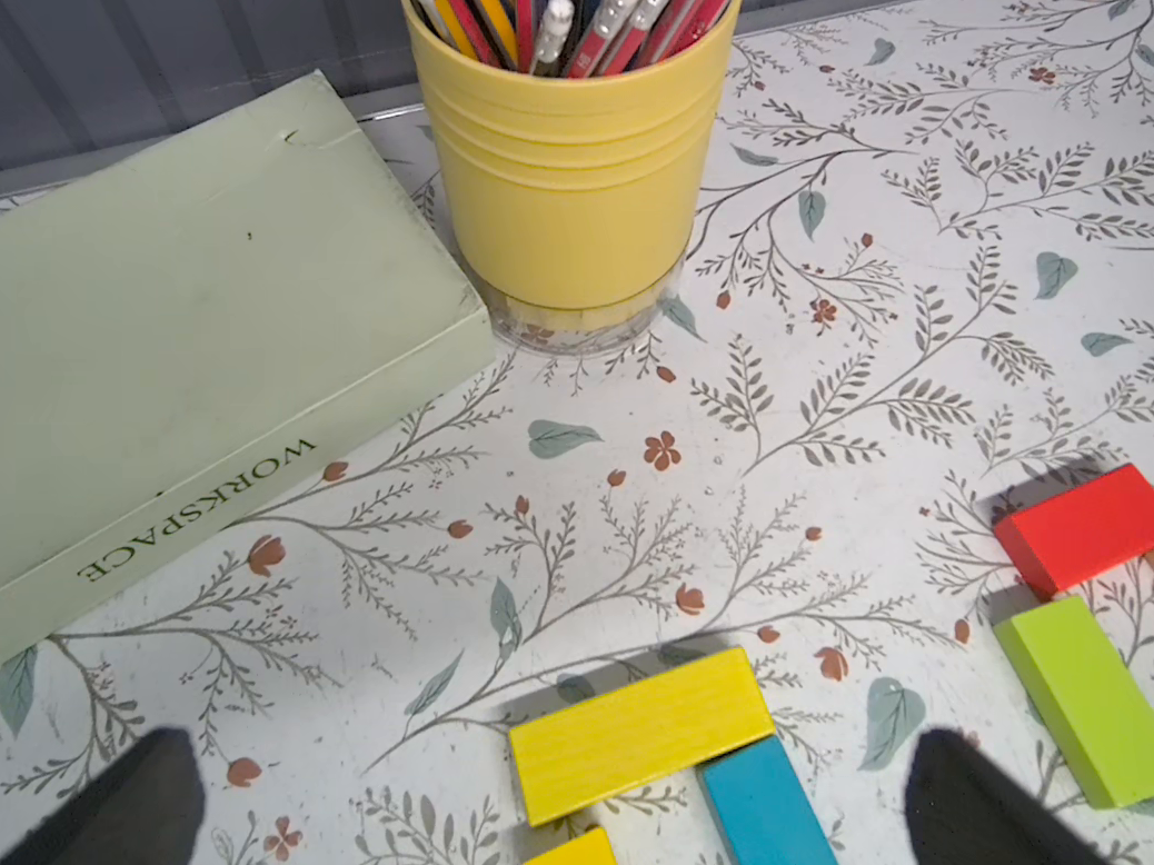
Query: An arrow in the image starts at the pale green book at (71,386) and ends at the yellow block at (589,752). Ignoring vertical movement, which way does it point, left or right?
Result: Right
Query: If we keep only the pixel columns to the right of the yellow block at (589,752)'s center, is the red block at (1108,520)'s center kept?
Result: Yes
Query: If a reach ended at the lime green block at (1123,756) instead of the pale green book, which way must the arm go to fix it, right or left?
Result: Left
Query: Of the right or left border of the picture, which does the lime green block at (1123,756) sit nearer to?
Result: Right
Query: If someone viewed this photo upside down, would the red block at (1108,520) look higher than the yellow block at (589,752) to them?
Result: No
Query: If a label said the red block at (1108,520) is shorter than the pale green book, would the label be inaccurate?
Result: No
